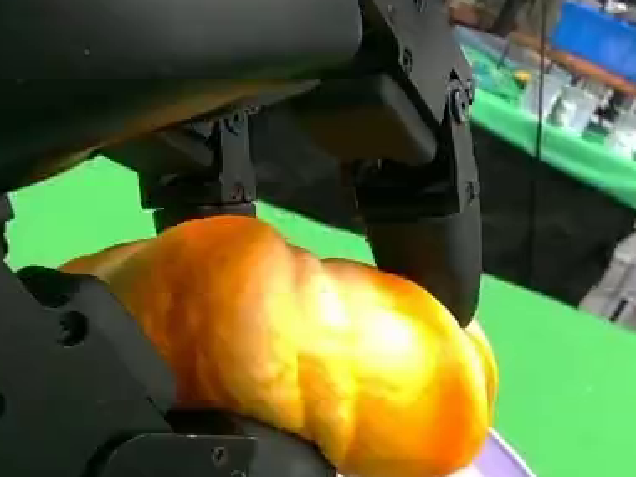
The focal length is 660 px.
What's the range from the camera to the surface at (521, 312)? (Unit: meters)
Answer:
0.486 m
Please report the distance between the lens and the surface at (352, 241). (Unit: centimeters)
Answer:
49.0 cm
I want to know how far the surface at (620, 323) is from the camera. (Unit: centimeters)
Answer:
102.2 cm
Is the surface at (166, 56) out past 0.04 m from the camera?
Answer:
Yes
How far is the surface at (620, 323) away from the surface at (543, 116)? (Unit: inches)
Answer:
14.7 in
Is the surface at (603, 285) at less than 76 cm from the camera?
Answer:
No
